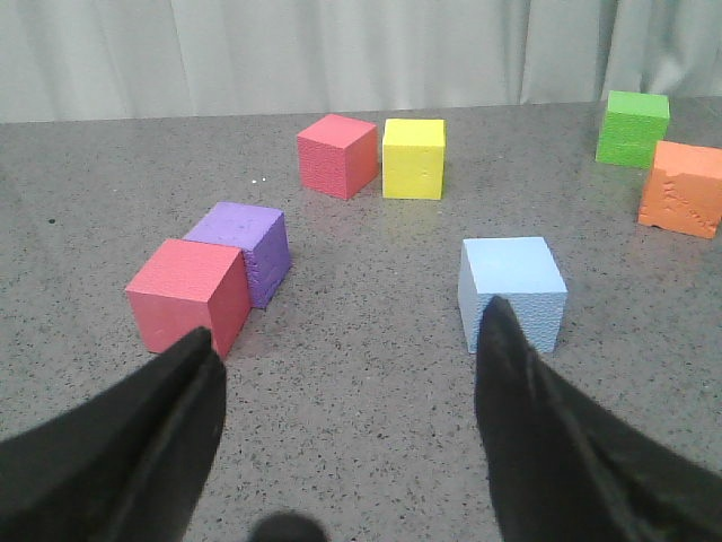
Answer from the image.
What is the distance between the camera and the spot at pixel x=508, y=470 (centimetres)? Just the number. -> 9.9
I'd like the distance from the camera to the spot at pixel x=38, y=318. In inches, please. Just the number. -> 17.5
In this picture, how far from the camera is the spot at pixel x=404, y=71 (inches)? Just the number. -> 28.8
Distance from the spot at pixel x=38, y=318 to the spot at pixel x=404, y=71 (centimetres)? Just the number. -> 51.2
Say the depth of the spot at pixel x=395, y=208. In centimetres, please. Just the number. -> 55.8
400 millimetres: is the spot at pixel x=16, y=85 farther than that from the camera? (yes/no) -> Yes
